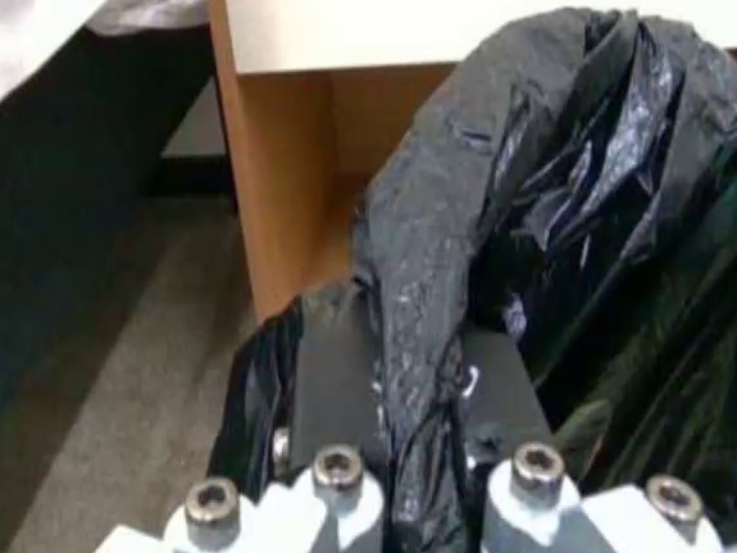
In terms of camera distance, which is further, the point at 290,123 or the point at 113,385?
the point at 113,385

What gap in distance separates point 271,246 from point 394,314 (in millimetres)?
419

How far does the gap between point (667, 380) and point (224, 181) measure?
2.648 ft

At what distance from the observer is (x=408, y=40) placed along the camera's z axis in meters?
0.42

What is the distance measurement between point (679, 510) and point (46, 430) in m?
0.67

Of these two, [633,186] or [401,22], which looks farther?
[401,22]

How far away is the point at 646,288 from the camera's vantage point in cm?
17.6

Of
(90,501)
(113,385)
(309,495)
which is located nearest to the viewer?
(309,495)

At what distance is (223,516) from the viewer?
8.5 centimetres

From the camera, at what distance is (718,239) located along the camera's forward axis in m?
0.18

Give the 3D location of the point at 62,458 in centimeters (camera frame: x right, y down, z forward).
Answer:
(-30.4, 13.5, 59.8)

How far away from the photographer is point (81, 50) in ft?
1.42

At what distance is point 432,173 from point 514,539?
62mm

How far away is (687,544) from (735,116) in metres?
0.12

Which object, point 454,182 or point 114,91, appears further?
point 114,91

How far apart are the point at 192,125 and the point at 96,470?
1.434ft

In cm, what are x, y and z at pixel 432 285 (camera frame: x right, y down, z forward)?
(1.2, 0.1, 11.7)

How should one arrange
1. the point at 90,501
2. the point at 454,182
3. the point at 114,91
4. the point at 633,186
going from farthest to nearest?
the point at 90,501 → the point at 114,91 → the point at 633,186 → the point at 454,182

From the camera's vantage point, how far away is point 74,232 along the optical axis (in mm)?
432

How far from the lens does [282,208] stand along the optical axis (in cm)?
55.6

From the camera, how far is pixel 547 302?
0.16 m

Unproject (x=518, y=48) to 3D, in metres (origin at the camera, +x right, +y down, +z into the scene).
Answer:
(0.035, -0.040, 0.153)

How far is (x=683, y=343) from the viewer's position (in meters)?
0.19
